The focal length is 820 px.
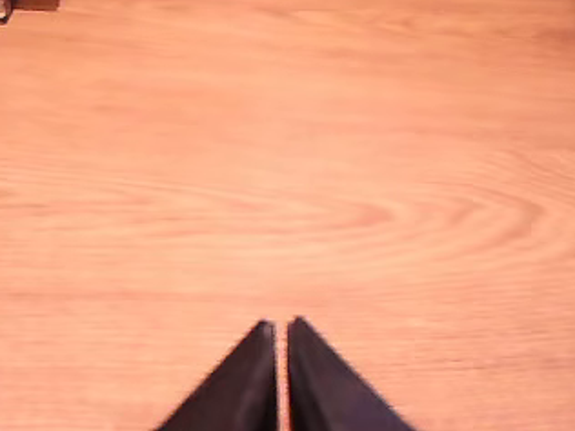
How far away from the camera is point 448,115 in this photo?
38.2cm

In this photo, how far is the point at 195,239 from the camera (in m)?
0.302

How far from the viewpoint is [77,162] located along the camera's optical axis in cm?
32.7

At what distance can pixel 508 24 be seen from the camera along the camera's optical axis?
1.503ft

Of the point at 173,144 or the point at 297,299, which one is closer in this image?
the point at 297,299

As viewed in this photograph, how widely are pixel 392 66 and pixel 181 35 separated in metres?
0.108

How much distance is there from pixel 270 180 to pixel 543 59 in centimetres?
18.5

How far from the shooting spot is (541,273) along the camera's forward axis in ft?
1.012

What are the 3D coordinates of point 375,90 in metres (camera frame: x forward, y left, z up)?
(0.392, -0.042, 0.060)

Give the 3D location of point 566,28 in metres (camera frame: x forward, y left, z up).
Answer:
(0.461, -0.155, 0.105)

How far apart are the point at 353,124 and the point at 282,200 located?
0.214 feet

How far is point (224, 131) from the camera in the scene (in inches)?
13.95

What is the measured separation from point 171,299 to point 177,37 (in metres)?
0.178

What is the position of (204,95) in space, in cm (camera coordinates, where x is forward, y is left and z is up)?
(37.4, 3.8, 5.5)

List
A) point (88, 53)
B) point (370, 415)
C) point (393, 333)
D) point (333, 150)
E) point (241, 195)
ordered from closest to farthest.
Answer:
point (370, 415) < point (393, 333) < point (241, 195) < point (333, 150) < point (88, 53)

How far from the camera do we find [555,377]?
0.897 ft

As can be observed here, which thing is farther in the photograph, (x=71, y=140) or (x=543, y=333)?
(x=71, y=140)

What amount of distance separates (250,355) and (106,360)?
151 mm

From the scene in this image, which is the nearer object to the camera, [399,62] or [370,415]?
[370,415]

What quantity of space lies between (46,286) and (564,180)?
0.710ft

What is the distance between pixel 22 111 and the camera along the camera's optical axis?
34.9 cm

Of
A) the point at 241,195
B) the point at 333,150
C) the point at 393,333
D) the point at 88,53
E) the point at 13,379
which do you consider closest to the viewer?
the point at 13,379

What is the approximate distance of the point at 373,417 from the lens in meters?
0.099
